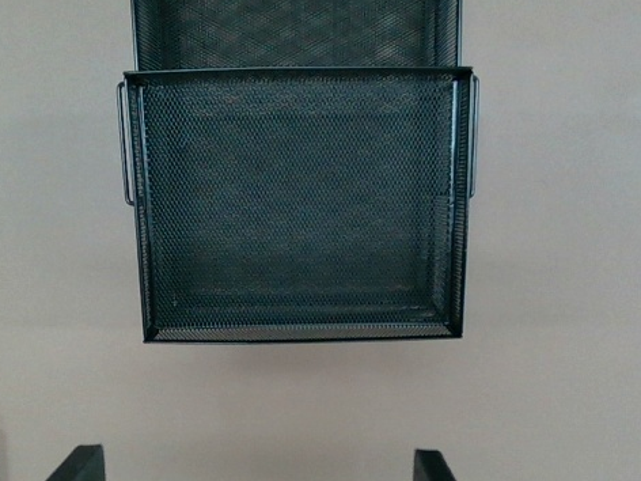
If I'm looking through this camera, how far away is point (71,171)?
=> Depth: 524 mm.
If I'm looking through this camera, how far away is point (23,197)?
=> Depth: 524 mm.
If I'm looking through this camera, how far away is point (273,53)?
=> Depth: 519 mm.
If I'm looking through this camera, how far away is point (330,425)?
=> Depth: 572 mm.
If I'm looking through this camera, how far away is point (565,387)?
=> Depth: 580 mm.
